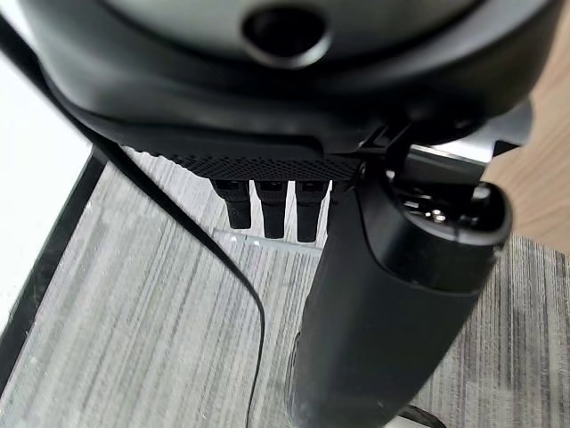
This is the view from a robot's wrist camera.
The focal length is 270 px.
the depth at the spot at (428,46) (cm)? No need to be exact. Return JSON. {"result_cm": 4}
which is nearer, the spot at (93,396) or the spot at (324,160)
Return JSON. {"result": "spot at (324,160)"}
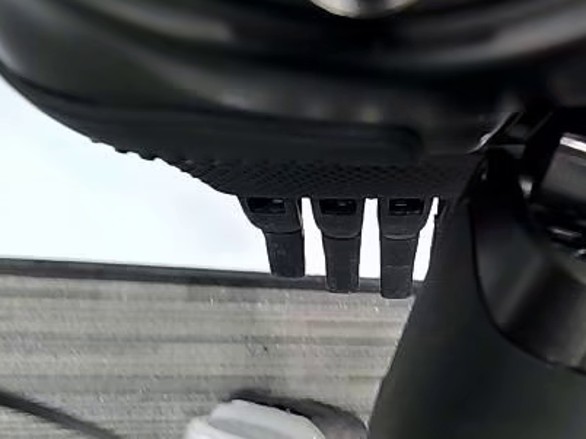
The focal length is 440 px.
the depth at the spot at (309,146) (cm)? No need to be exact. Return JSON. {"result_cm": 6}
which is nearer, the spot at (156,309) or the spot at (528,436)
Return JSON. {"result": "spot at (528,436)"}
